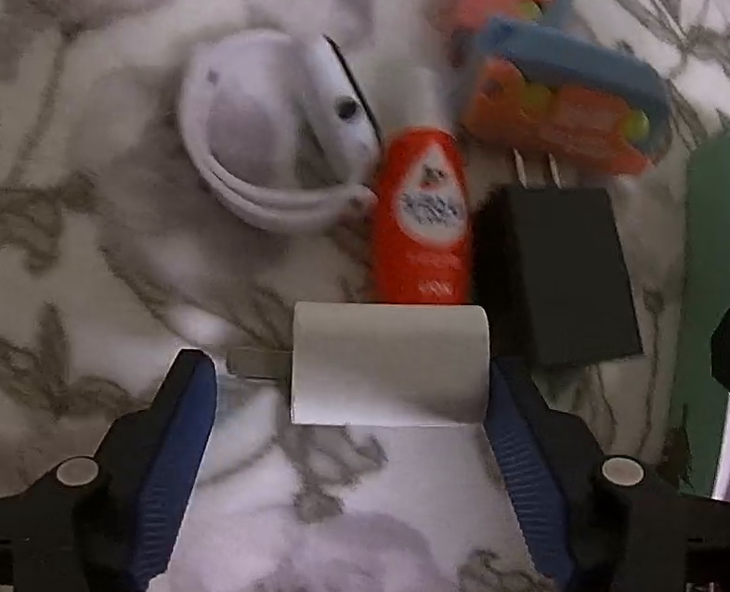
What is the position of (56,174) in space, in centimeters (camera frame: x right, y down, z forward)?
(-9.0, -3.3, 14.6)

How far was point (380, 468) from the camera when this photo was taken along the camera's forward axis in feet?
0.510

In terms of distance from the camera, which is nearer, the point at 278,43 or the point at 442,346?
the point at 442,346

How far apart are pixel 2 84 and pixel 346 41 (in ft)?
0.376

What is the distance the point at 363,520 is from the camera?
15.2cm

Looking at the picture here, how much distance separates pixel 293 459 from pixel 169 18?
0.462 ft

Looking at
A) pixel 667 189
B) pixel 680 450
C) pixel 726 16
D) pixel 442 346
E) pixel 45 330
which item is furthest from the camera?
pixel 726 16

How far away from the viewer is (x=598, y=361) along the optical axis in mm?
144

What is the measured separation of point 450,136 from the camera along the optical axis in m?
0.157

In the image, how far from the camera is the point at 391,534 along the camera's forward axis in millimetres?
153

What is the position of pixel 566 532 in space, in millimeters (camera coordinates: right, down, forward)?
(28, 34, 73)

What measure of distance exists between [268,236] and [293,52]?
0.173 feet

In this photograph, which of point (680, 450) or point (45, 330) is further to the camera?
point (680, 450)

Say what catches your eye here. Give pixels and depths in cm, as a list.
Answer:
- tray (709, 266): 17.4 cm
- orange-and-blue toy gun (560, 109): 15.8 cm
- orange bottle (425, 220): 14.9 cm
- white smartwatch (272, 132): 16.3 cm
- black charger (560, 285): 14.6 cm
- white charger (388, 366): 11.7 cm

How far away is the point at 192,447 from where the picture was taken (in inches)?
3.88

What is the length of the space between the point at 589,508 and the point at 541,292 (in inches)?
3.02

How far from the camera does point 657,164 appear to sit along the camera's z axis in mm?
194

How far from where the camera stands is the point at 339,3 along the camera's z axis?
174 millimetres
